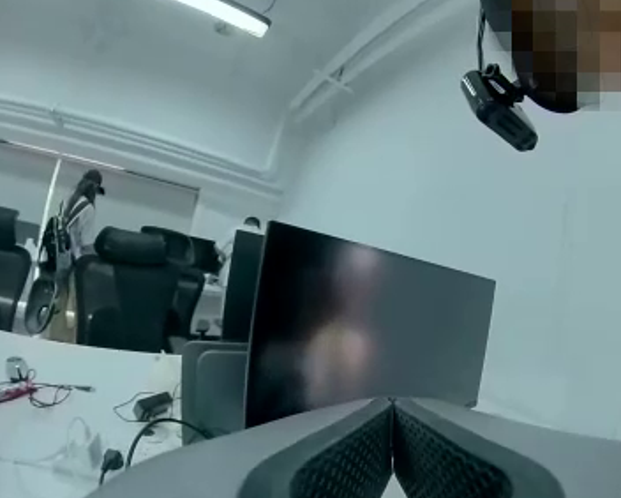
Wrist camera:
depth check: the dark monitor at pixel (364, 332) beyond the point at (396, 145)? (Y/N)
N.

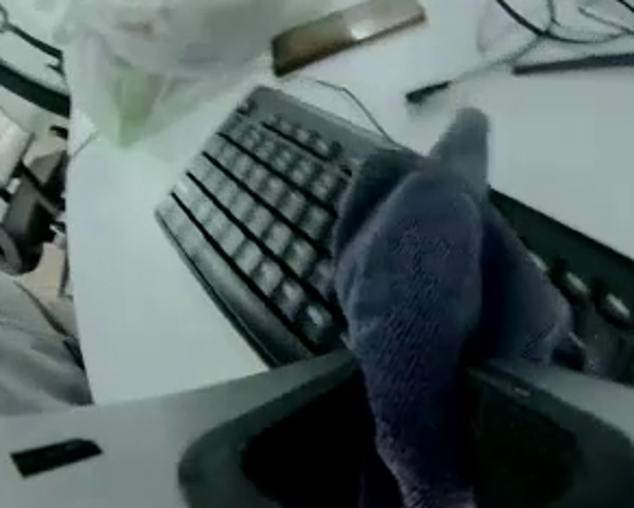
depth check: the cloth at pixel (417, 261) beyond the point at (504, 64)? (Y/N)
N.

